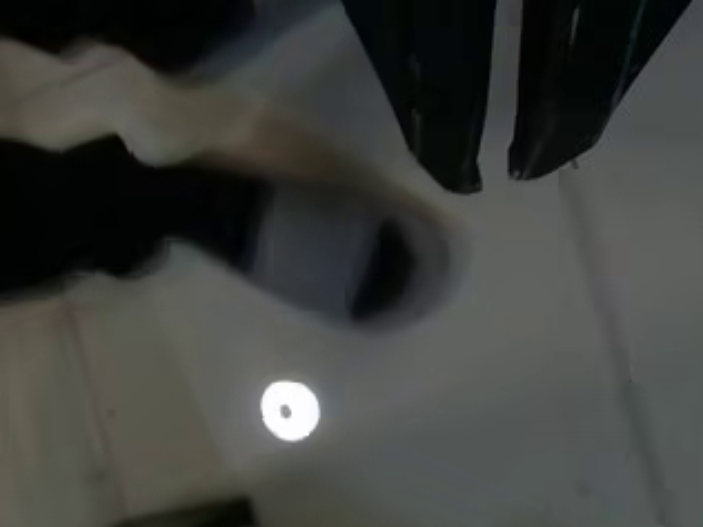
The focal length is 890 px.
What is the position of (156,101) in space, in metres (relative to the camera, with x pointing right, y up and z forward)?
(-0.176, 0.147, 0.822)

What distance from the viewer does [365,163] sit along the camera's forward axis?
0.719m

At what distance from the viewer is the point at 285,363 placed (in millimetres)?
775

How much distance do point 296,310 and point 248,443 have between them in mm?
132

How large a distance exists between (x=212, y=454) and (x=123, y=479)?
0.351ft

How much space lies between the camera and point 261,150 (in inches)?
30.06

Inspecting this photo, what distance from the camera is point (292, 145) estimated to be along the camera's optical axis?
74.8 cm

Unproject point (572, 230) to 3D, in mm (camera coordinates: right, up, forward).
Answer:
(164, 24, 648)

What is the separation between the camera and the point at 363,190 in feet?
2.396

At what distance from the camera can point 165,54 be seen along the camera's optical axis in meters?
0.758

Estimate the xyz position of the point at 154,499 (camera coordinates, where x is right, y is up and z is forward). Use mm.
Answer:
(-186, -224, 844)

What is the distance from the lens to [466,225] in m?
0.683

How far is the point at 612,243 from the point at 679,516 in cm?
20.8

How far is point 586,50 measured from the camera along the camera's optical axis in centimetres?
7.9

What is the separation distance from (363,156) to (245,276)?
0.456 feet

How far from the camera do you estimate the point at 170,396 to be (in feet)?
2.736

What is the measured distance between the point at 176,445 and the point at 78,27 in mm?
384
